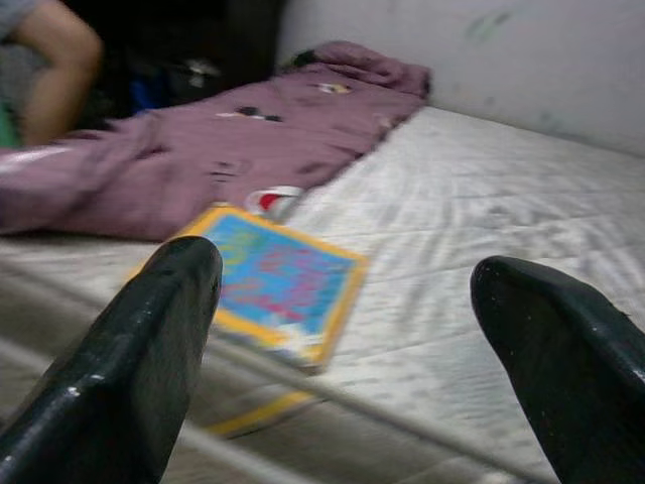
Operator: Tell me how far into the scene the book at (272, 282) sits, measured from the camera. [inches]
Robot: Around 15.5 inches
Operator: How far does the surface at (564, 207) lie from the point of view of this shot? [inches]
Robot: Around 29.8 inches
Operator: Please determine whether the surface at (234, 124) is closer to the camera than the surface at (522, 448). (Y/N)
Robot: N
Operator: Report the point-to-point distance between the surface at (343, 120) and the surface at (564, 207). [inches]
Robot: Around 19.4 inches
Operator: For this photo, is the surface at (319, 115) or the surface at (104, 236) closer to the camera?
Robot: The surface at (104, 236)
Operator: I need to know: is the surface at (343, 120) nearer the camera than the surface at (319, 444) is? (Y/N)
Robot: N
